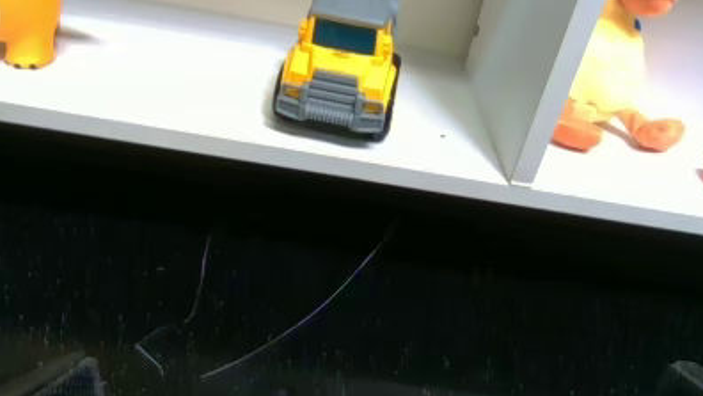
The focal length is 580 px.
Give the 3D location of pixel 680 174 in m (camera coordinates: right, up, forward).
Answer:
(0.199, 0.014, 0.350)

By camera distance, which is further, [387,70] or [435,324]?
[435,324]

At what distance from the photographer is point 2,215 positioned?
350 mm

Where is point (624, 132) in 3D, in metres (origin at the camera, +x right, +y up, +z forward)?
(0.182, 0.044, 0.388)

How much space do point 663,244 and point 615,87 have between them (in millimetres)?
169

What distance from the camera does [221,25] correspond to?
16.94 inches

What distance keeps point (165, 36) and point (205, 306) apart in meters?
0.193

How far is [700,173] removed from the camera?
14.06 inches

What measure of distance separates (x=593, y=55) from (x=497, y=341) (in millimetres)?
184

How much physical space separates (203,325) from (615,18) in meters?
0.306

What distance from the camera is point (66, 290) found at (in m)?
0.307

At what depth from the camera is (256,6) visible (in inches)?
17.71

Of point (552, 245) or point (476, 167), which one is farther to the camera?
point (552, 245)

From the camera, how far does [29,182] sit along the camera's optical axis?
0.384m

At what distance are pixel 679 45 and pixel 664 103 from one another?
44 mm

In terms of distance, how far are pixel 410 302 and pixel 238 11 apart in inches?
10.40

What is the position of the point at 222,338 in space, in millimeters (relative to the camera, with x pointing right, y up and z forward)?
(-67, -73, 297)

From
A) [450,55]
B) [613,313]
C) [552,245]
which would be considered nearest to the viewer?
[613,313]

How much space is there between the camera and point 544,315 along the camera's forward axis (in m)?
0.359

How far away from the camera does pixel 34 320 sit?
286 millimetres

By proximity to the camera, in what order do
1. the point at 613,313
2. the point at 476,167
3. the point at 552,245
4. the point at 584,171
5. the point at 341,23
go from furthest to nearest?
the point at 552,245
the point at 613,313
the point at 584,171
the point at 476,167
the point at 341,23

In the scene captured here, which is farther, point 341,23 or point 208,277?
point 208,277

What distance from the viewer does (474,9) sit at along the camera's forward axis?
0.444 meters
